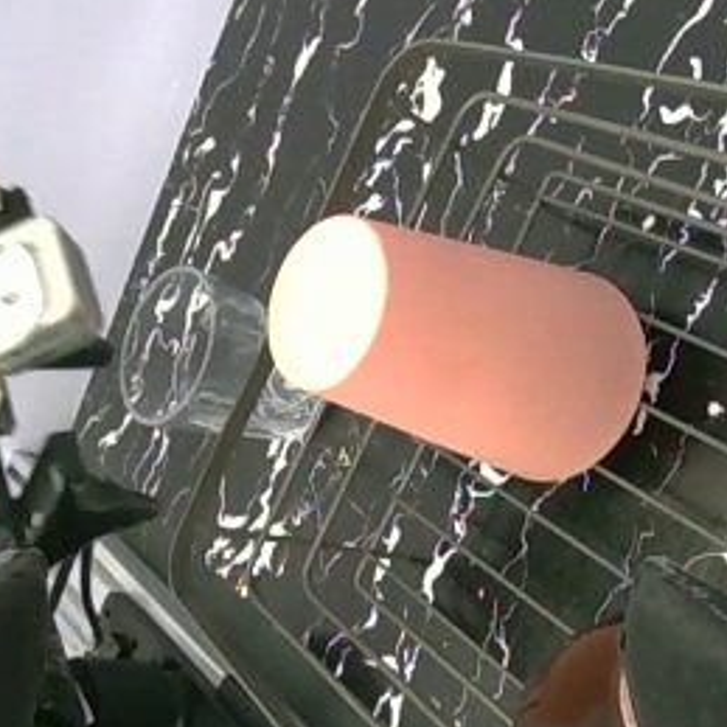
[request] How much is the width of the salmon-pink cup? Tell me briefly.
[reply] Probably around 7.0 cm.
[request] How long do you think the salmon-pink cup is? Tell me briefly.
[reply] It's 14.5 cm long.
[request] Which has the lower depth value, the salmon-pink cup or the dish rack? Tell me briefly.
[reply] The salmon-pink cup, by the look of it.
